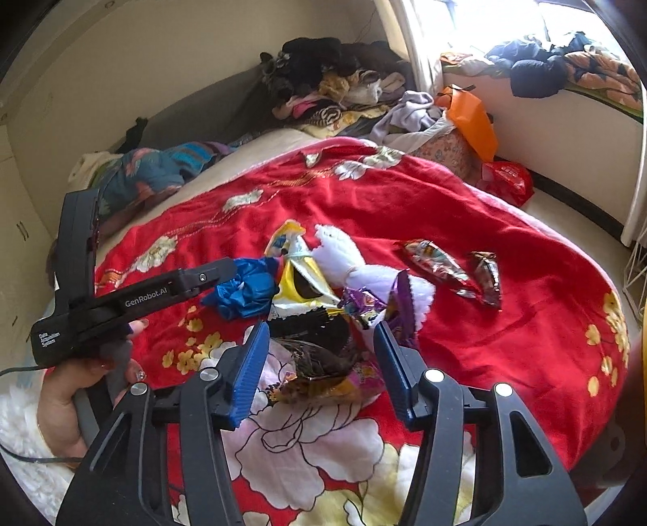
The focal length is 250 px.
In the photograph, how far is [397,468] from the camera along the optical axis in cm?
11.0

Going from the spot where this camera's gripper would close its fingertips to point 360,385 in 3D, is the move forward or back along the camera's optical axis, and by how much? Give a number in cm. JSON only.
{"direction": "forward", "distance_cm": 2.2}

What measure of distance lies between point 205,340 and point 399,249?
0.743 ft

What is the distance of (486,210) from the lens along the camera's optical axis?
0.253 meters

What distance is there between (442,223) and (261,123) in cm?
197.4

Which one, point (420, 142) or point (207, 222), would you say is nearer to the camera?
point (207, 222)

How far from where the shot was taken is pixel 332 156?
54.2 centimetres

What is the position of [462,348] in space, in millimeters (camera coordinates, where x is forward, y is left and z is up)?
(154, -103, -60)

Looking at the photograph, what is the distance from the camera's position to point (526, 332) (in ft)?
0.459

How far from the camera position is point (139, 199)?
1.034 metres

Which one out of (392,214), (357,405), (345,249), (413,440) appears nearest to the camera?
(413,440)

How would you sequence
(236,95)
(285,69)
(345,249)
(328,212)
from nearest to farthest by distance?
(345,249) < (328,212) < (285,69) < (236,95)

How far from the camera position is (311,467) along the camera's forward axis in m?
0.127

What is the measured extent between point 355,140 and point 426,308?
0.619 metres

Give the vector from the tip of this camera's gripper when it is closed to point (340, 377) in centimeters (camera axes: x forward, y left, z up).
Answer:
(2.7, -1.2, -3.8)

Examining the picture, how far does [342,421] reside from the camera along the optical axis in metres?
0.145

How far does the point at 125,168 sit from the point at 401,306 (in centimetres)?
155.4

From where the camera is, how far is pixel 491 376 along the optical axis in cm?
12.7

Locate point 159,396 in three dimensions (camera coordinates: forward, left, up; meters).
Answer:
(0.064, 0.057, -0.046)

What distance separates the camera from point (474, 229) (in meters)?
0.226

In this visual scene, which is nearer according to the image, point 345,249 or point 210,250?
point 345,249

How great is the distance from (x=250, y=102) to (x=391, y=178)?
74.67 inches

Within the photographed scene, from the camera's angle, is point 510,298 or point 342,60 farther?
point 342,60

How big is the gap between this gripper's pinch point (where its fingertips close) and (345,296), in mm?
42

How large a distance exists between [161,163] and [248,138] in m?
0.793

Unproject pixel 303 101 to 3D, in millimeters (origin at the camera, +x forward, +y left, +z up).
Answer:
(1356, 120, 1065)

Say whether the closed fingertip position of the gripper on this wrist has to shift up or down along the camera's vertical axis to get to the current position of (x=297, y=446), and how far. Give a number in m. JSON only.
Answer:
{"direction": "down", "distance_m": 0.087}
